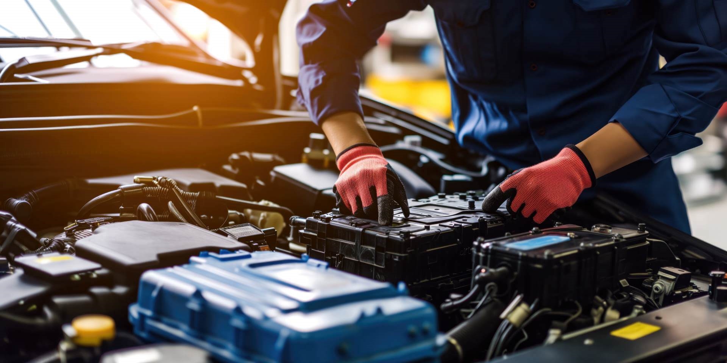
Query: quick q: the car battery near (405, 239) under 200 centimetres from the cam?
Result: Yes
Query: The fuse box near (567, 261) and the red knit glove near (543, 186): which is further from the camera?
Result: The red knit glove
Query: Which sits in front relative to the camera, point (313, 299) or point (607, 256)?
Result: Point (313, 299)
Query: In terms of distance from the camera, does point (365, 263) exceed point (145, 16)?
Result: No
Query: What is the distance between the fuse box near (567, 261) and the car battery near (405, 239), measured point to point, in cm?
Result: Approximately 18 centimetres
Query: Determine the distance from the red knit glove near (543, 186) to point (313, 299). (in cm)
Result: Approximately 43 centimetres
